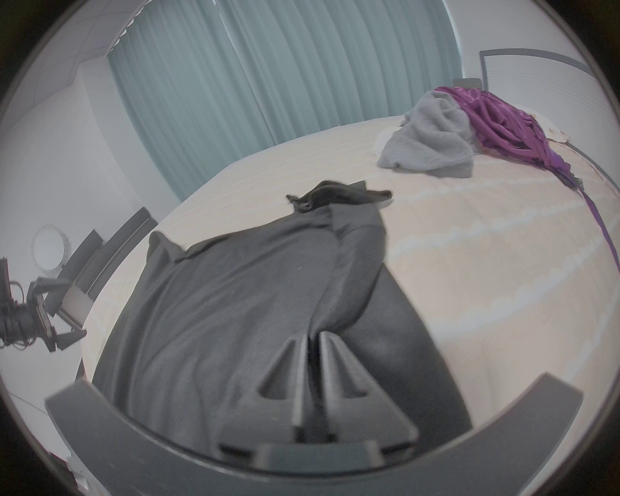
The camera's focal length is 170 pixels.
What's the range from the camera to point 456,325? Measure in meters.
0.080 m
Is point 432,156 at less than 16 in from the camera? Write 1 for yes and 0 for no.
1
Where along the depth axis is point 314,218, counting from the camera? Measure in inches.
7.6 in
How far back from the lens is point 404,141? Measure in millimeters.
225 mm
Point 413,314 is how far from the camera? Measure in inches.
3.5 in
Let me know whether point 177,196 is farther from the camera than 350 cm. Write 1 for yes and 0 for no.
0
